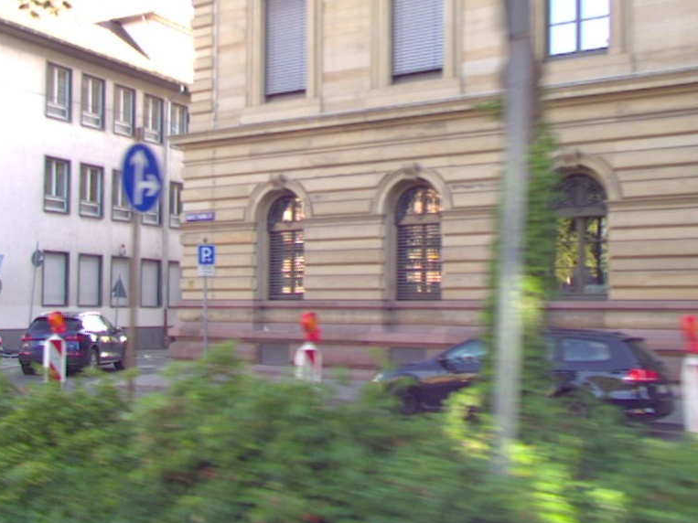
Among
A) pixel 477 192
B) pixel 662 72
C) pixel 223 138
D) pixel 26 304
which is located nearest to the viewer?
pixel 662 72

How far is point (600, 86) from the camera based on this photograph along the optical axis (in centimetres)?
1696

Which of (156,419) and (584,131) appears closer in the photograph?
(156,419)

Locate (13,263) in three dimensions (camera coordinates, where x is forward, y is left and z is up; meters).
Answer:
(32.24, 11.97, -0.07)

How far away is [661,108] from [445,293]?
5379 mm

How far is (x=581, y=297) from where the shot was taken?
17.8 m

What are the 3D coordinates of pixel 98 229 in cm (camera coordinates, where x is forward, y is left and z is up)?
(3608, 998, 121)

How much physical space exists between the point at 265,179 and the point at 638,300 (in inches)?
348

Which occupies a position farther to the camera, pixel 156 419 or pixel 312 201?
pixel 312 201

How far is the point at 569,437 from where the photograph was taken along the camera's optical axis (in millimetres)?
12731

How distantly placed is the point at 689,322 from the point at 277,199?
1545 cm

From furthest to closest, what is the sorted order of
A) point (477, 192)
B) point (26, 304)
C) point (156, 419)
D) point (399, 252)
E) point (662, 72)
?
point (26, 304)
point (399, 252)
point (477, 192)
point (662, 72)
point (156, 419)

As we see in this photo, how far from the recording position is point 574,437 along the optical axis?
1261 cm

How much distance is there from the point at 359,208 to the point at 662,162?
6.32m

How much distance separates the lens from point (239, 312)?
21.4m

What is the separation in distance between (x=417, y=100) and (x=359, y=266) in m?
3.66

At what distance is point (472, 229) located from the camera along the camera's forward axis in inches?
725

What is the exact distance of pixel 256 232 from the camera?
2146 cm

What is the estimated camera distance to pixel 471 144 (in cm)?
1853

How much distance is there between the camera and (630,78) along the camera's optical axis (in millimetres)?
16741

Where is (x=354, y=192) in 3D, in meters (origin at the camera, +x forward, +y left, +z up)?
(19.98, -0.11, 1.46)

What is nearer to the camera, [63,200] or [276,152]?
[276,152]

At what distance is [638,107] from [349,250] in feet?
21.7
